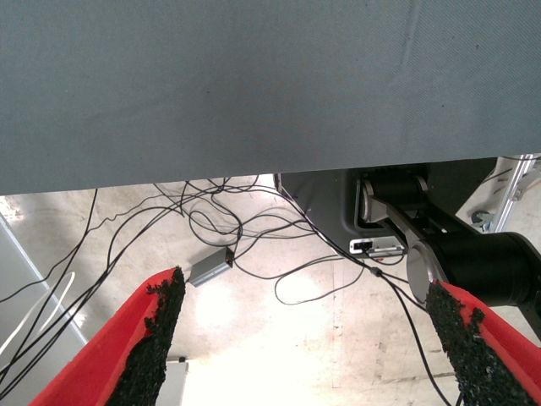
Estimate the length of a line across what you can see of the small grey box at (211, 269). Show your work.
Actual size ≈ 9.7 cm
Edge pixels: (205, 258), (215, 276)
Apparent size = √((215 − 205)² + (276 − 258)²) = 21 px
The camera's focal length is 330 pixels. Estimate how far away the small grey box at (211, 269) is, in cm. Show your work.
Distance = focal length × actual size ÷ apparent size = 330 × 9.7 ÷ 21 = 152.4 cm
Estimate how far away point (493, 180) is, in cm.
129.9
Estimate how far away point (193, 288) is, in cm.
164.2
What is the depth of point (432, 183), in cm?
91.2
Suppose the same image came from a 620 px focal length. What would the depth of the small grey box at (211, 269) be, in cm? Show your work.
Distance = focal length × actual size ÷ apparent size = 620 × 9.7 ÷ 21 = 286.4 cm
